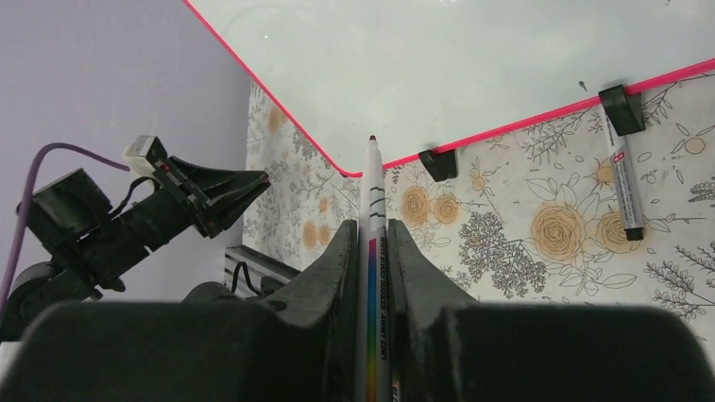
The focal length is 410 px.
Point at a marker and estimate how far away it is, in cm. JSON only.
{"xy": [618, 144], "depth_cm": 25.0}
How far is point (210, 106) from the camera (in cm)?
81.7
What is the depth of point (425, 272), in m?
0.09
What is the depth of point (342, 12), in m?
0.30
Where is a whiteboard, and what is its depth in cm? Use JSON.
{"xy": [429, 48], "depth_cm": 28.3}
